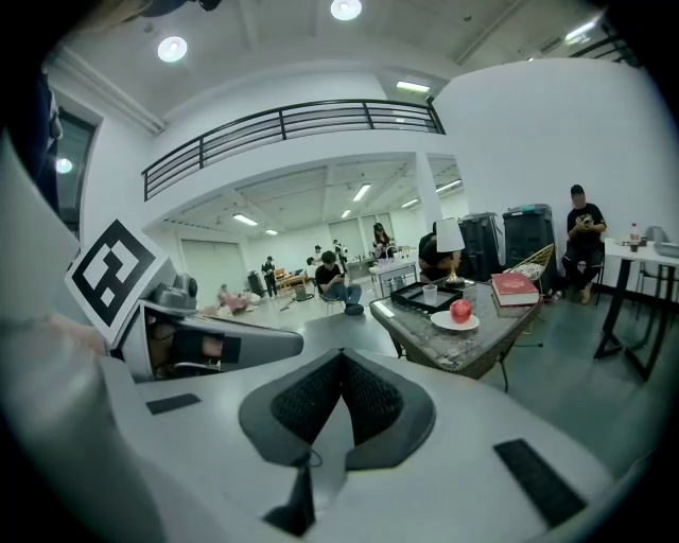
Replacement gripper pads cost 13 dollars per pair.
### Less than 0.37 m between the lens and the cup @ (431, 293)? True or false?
False.

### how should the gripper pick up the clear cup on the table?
Grip it lightly around the sides and keep it upright so it doesn't crush or spill.

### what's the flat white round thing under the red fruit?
It's a plate.

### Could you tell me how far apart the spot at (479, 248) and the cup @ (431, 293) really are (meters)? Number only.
2.01

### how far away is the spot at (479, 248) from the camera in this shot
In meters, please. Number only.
1.86

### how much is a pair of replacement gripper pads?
13 dollars

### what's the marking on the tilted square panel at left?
black and white fiducial-style pattern

